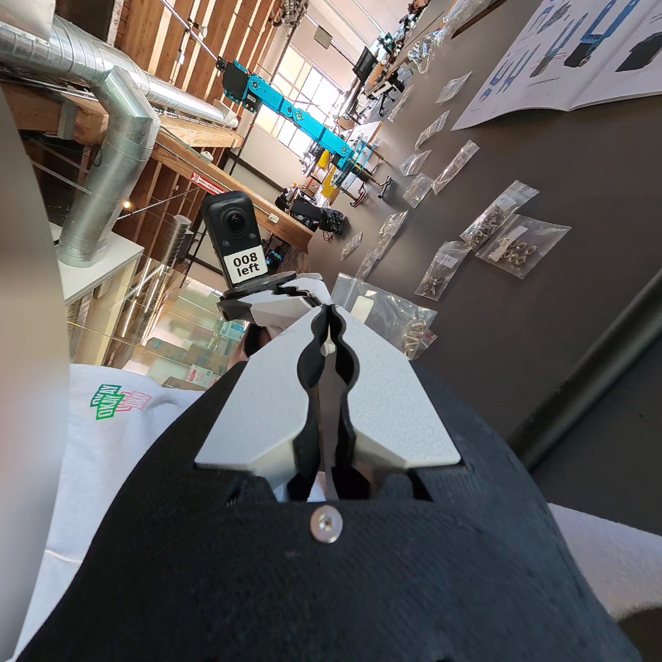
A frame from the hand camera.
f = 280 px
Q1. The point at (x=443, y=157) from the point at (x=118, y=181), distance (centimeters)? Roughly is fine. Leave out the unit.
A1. 337

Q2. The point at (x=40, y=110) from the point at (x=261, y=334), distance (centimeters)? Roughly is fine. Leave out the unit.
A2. 315

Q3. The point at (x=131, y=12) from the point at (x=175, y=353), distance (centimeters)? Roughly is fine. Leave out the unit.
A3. 388

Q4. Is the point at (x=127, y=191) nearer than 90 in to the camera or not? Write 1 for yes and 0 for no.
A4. 0

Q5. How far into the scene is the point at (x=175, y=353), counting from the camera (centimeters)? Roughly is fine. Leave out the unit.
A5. 299

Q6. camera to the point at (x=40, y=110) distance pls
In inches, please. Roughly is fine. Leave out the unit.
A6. 79

